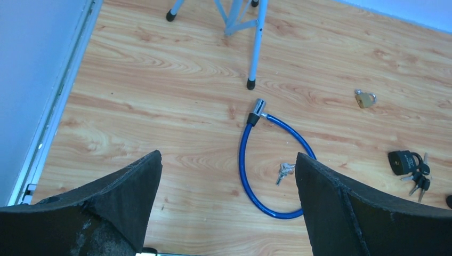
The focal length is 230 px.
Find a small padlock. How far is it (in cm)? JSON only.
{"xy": [364, 98], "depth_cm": 58.4}
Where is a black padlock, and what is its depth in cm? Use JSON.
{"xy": [398, 161], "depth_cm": 53.3}
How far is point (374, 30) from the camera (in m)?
0.69
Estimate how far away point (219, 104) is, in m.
0.50
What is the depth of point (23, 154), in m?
0.40
